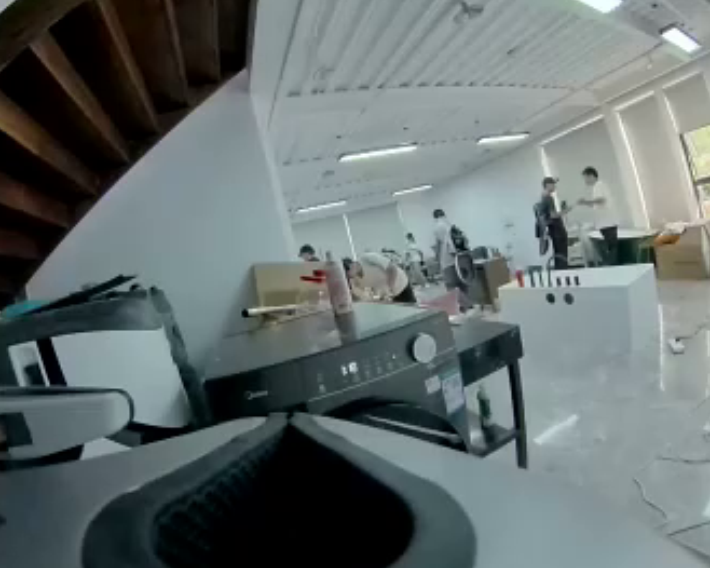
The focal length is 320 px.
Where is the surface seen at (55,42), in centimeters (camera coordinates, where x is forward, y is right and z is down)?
(69.8, -106.8, -90.0)

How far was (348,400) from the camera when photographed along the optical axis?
0.705 m

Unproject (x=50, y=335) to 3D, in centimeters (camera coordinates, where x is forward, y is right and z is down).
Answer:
(56.9, -70.9, 14.1)

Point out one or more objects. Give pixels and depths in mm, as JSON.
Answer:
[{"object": "wooden staircase", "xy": [22, 130], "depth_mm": 797}]

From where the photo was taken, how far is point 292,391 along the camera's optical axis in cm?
67.1

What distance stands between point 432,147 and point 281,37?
3725mm

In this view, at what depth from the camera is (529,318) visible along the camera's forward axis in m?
3.379

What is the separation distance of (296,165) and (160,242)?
10.751 feet

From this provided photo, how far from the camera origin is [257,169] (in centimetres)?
210.1

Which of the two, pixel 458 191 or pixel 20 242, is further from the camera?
pixel 458 191

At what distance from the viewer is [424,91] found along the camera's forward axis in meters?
3.300

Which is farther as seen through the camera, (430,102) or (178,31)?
(430,102)

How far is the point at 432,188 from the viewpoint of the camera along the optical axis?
5743 millimetres

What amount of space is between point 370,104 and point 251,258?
2.269m

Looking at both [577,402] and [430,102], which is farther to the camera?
[430,102]

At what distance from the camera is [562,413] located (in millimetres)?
2179

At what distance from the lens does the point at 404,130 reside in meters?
4.395

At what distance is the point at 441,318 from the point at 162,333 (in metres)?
0.812
